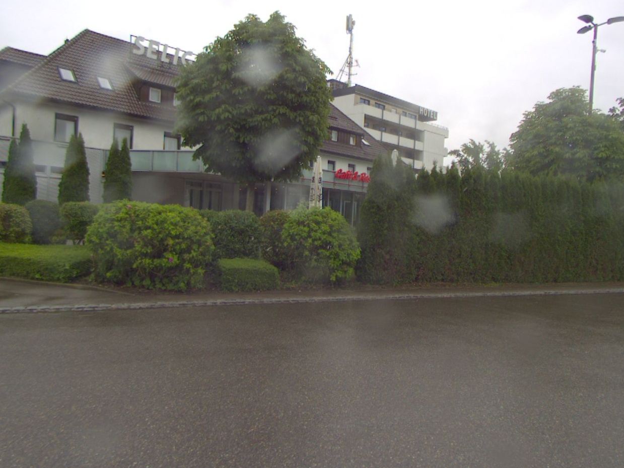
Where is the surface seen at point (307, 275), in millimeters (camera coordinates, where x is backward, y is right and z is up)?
(-11303, -105, -901)

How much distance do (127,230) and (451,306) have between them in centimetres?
805

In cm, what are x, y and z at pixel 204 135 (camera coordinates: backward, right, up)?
(-1454, -320, 282)

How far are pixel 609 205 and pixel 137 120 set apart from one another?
78.8 ft

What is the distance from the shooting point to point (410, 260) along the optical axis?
1218cm

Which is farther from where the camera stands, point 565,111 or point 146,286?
point 565,111

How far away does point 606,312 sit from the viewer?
1548 cm

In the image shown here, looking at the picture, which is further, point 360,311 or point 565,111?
point 565,111

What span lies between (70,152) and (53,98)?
313 inches

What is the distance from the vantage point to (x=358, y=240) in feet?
39.0

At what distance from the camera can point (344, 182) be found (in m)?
28.4

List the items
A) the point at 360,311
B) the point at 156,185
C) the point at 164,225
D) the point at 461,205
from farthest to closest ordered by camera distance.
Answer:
the point at 156,185, the point at 461,205, the point at 360,311, the point at 164,225

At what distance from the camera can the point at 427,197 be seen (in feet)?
40.6

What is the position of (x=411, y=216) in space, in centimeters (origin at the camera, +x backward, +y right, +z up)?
(-1216, 238, 42)

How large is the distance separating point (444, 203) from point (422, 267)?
66.1 inches

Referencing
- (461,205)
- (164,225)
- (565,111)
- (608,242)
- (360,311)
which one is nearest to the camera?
(164,225)

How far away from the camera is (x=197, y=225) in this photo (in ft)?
31.5

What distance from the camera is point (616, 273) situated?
15.7m

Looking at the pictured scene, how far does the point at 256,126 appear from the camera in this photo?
548 inches

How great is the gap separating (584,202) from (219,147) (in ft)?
35.8

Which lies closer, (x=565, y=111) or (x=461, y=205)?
(x=461, y=205)

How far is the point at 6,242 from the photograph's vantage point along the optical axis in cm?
1123

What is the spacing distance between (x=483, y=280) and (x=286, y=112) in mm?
6984
